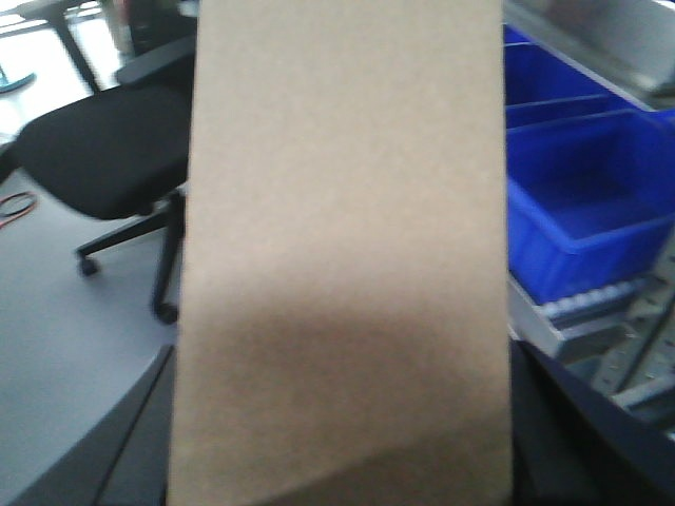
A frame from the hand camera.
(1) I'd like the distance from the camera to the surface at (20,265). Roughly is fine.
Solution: 52in
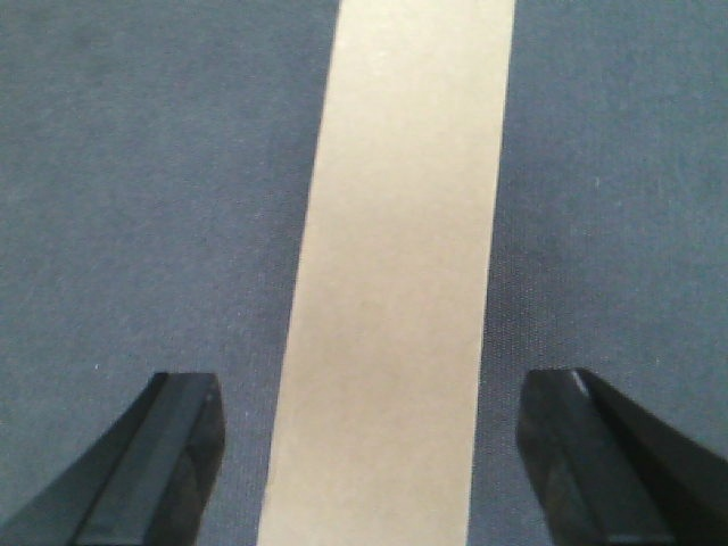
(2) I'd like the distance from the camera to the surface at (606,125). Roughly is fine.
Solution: 13in
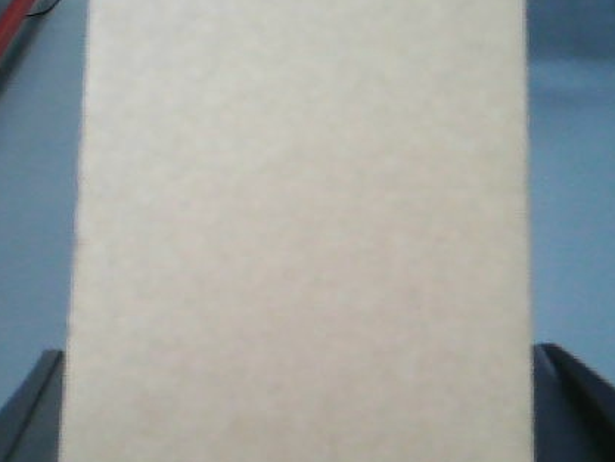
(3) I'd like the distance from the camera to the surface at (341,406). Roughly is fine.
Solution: 3in
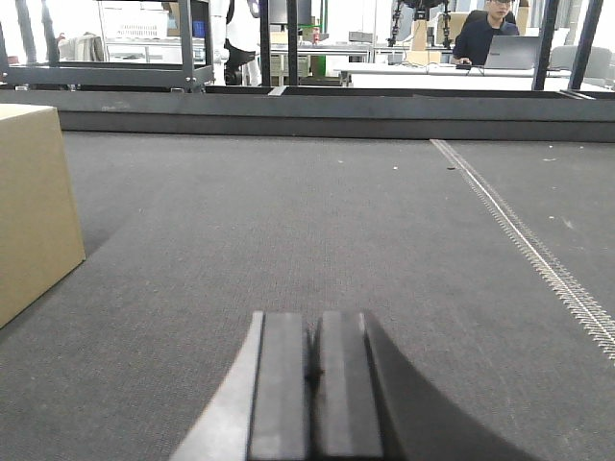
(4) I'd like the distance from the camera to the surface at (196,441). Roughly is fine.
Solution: 3in
